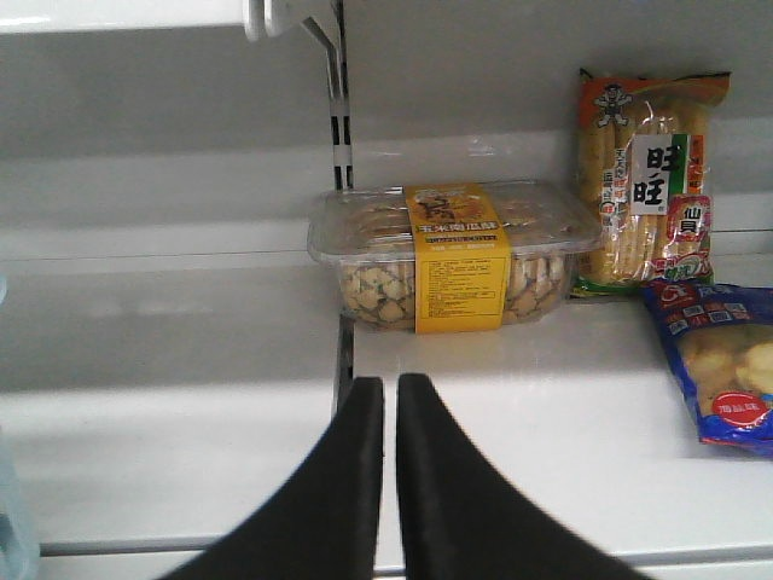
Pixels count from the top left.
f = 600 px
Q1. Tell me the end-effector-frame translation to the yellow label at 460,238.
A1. right 6.2 cm, down 7.4 cm, forward 34.3 cm

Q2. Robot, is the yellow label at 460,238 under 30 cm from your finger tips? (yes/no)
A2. no

